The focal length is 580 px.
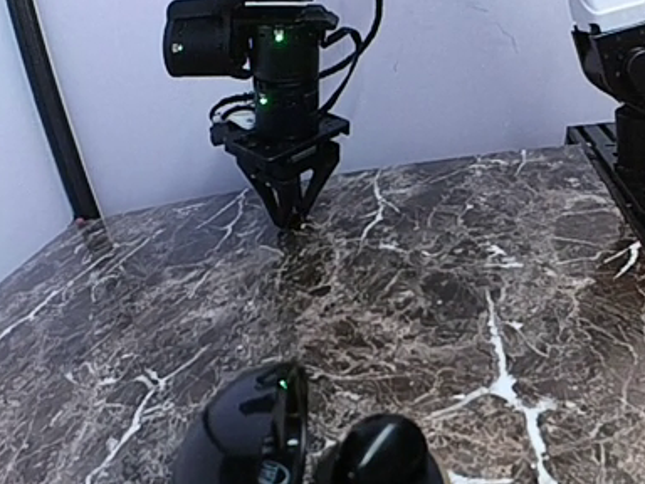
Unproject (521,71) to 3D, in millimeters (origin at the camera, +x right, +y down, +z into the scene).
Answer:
(241, -214, 663)

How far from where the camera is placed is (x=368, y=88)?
718 mm

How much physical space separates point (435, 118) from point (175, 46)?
37.6 centimetres

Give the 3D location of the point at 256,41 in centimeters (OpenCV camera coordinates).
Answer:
(-5.5, -16.2, 44.6)

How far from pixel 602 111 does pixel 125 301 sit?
594 mm

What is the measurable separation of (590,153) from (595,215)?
0.17m

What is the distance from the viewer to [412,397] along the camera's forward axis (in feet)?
0.96

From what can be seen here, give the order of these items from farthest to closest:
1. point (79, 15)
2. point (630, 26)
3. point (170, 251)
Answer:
point (79, 15)
point (170, 251)
point (630, 26)

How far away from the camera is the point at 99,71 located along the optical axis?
2.600ft

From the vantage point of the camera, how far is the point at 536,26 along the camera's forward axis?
0.64 metres

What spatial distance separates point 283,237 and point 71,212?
19.30 inches

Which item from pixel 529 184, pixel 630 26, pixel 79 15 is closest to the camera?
pixel 630 26

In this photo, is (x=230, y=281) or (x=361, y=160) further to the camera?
(x=361, y=160)

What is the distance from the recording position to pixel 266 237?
0.56m

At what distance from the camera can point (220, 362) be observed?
371 millimetres

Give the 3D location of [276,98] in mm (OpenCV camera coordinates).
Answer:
(-39, -119, 467)

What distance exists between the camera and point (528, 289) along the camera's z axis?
0.36 metres

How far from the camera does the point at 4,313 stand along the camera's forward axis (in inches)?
21.92

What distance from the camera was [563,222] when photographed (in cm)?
43.8

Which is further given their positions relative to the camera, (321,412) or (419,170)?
(419,170)

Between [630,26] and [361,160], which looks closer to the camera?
[630,26]

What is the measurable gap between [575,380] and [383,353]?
0.375 feet

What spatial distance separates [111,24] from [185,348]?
0.57 meters
